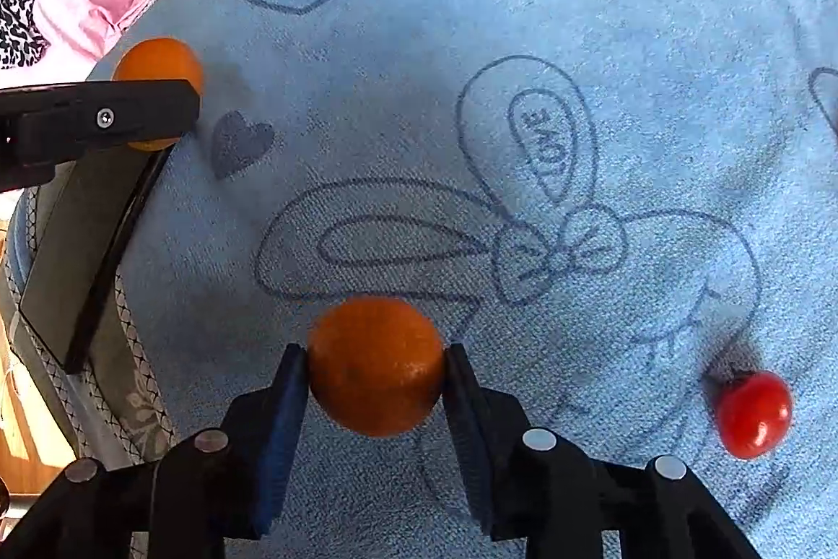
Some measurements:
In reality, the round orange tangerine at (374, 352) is 33 millimetres wide.
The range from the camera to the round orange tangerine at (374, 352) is 102 millimetres.
